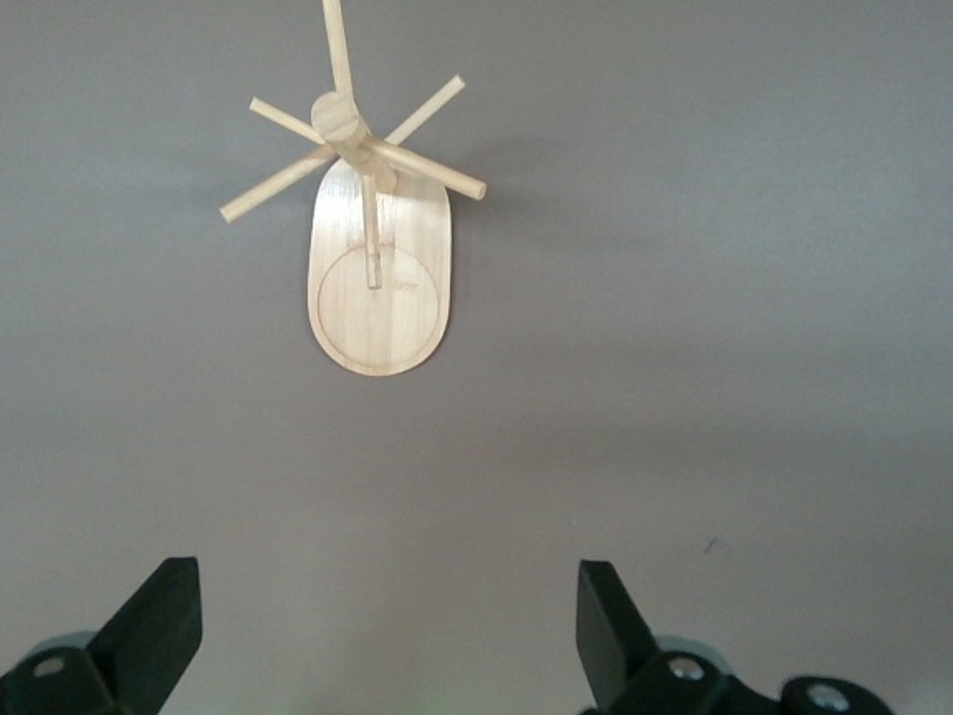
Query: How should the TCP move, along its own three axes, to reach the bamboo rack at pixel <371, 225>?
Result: 3.1 centimetres left, 12.9 centimetres up, 30.4 centimetres forward
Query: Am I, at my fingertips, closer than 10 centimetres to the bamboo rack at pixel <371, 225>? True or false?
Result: false
